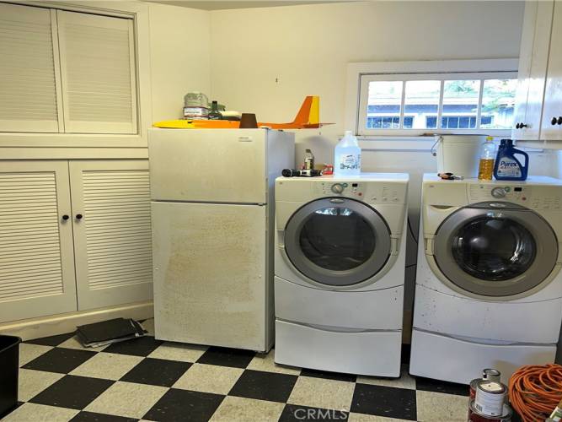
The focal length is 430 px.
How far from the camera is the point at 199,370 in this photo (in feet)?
7.44

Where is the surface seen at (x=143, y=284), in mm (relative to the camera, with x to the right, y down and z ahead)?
(-942, 499, 2886)

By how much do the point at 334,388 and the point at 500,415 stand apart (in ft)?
2.40

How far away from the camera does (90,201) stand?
8.66ft

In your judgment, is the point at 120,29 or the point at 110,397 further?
the point at 120,29

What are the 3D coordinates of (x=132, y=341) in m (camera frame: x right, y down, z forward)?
(-0.91, 0.80, 2.58)

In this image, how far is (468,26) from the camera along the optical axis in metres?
2.56

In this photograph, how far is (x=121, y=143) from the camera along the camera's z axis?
2.67 metres

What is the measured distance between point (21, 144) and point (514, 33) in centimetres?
292

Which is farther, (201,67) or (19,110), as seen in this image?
(201,67)

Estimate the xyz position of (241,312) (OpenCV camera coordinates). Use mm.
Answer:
(-224, 572, 2387)

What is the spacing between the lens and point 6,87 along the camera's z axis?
2.38 metres

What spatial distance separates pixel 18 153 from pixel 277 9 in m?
1.85

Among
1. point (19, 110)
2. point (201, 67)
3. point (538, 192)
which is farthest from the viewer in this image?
point (201, 67)

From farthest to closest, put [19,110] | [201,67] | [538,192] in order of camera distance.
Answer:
[201,67], [19,110], [538,192]

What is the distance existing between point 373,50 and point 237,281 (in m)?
1.68

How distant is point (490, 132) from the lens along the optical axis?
2614mm

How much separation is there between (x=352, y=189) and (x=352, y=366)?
0.91 m

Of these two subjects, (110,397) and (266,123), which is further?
(266,123)

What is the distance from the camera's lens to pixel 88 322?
2.73m

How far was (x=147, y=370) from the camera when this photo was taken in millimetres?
2248

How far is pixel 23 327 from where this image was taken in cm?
255

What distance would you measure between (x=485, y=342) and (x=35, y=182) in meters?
2.59
